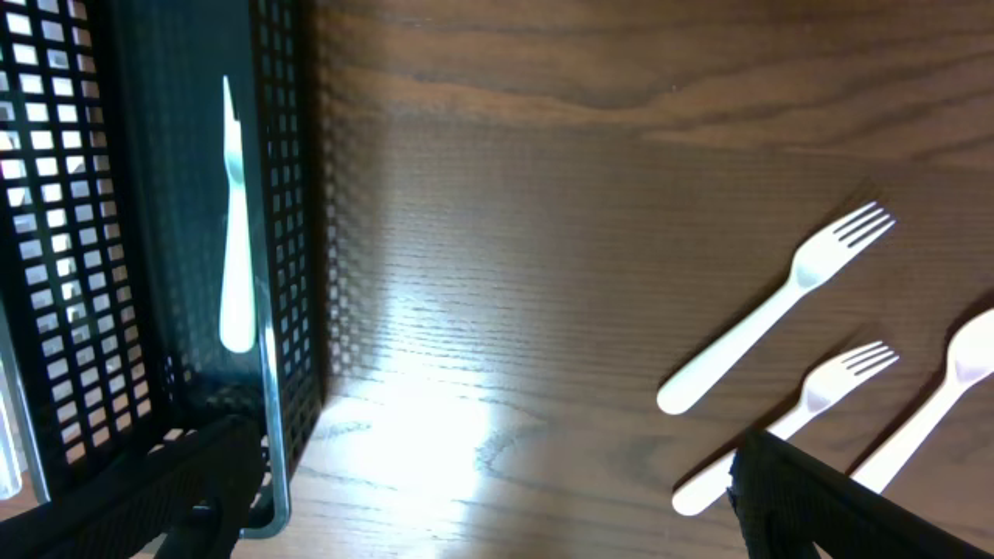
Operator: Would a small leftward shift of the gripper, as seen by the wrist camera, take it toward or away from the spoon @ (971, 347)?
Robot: away from
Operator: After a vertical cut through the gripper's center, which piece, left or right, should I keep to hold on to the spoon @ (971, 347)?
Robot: right
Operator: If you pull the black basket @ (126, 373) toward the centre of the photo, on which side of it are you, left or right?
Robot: right
